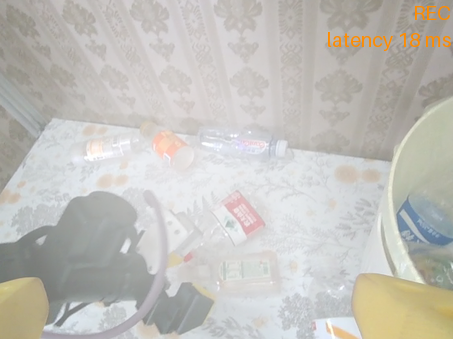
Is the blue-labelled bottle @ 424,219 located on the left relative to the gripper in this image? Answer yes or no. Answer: no
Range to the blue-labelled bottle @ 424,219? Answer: around 35.4 centimeters
